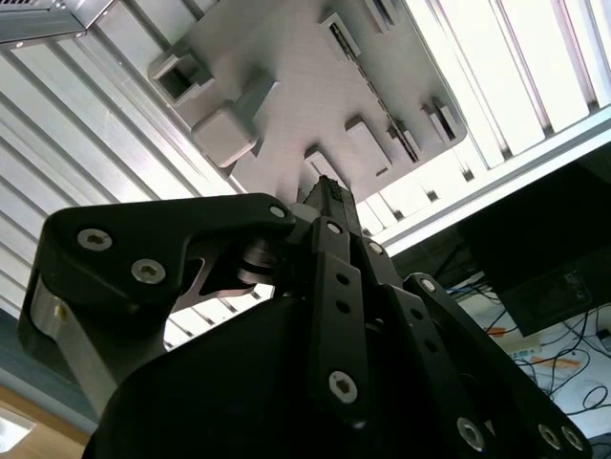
d(the plate near (287,86), the ram near (368,80))	0.069 m
camera-to-point at (343,214) distance	0.141 m
which farther the point at (52,57) vs the point at (328,409)	The point at (52,57)
farther-by the ram near (368,80) vs the point at (105,284)	0.251 m
